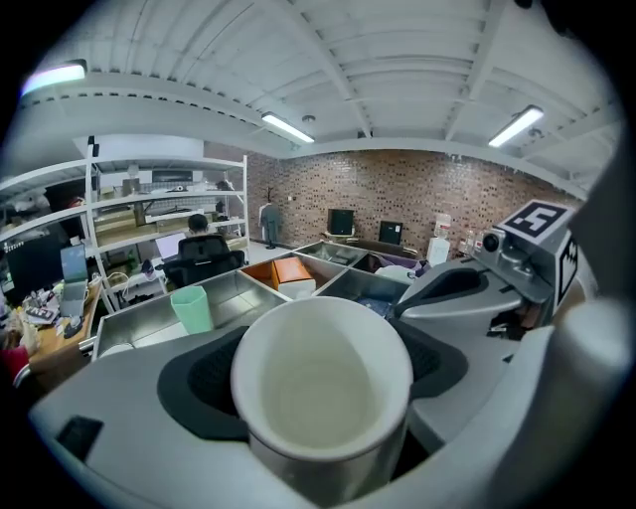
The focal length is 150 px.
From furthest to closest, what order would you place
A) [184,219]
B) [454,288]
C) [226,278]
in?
[184,219]
[226,278]
[454,288]

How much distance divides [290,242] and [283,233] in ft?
1.077

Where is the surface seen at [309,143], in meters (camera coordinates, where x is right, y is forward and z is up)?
(-0.222, 3.069, 2.500)

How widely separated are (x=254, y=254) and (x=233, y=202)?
2278 mm

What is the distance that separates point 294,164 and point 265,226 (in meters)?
1.723

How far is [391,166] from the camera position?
247.6 centimetres

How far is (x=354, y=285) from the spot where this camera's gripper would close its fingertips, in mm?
320

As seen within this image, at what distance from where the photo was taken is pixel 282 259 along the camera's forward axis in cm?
45.6

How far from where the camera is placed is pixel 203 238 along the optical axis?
0.772 meters

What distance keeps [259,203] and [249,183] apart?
80.3cm

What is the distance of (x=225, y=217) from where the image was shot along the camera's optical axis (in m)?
1.894

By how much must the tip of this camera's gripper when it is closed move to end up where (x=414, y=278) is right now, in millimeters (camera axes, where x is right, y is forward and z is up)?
(236, 232, -18)

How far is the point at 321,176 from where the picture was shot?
318.9 cm

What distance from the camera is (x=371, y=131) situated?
8.083 ft

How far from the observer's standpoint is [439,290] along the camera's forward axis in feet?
0.382

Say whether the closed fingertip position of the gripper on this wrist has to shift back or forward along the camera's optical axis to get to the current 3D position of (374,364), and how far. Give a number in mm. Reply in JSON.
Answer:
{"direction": "back", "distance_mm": 29}

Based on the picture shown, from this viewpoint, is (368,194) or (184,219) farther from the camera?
(368,194)

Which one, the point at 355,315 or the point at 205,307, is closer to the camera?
the point at 355,315

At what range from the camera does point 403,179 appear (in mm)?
2430

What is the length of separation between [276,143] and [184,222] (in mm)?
2840

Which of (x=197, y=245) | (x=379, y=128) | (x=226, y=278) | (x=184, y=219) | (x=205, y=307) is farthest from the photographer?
(x=379, y=128)

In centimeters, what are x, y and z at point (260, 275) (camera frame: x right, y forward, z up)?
(-17.2, 42.4, -7.4)

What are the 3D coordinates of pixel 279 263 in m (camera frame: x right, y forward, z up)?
(-0.113, 0.423, -0.038)

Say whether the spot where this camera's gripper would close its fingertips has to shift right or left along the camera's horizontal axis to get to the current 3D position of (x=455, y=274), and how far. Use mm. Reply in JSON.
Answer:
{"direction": "right", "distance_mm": 123}

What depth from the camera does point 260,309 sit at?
1.061 ft

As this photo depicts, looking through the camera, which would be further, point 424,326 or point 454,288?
point 454,288

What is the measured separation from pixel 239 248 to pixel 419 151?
3499 millimetres
